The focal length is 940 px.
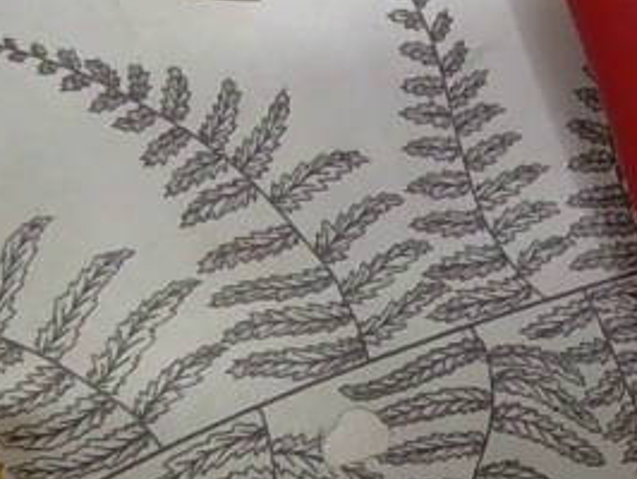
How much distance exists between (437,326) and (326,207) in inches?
0.72

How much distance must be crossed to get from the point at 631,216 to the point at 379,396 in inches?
1.37

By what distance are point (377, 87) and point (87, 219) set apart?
0.117 ft

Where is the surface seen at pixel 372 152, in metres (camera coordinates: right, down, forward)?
(0.006, -0.010, 0.106)

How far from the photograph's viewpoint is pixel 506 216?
104 millimetres

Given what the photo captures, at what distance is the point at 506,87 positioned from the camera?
104 mm

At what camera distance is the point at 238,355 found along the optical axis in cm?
10.8

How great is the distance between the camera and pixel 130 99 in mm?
108

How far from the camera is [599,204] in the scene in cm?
10.3

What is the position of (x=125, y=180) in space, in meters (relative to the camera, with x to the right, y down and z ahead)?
(-0.021, -0.007, 0.109)

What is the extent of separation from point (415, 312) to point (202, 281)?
0.024 metres

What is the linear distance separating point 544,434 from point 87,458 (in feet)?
0.166

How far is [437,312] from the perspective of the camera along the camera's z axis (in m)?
0.105

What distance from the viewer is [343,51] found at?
10.6 cm

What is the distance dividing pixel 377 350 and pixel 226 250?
2.0 cm

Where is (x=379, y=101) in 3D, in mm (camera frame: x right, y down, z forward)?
(7, -16, 106)

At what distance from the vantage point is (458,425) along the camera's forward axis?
0.105 meters

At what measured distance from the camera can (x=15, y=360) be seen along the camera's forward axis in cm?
11.0
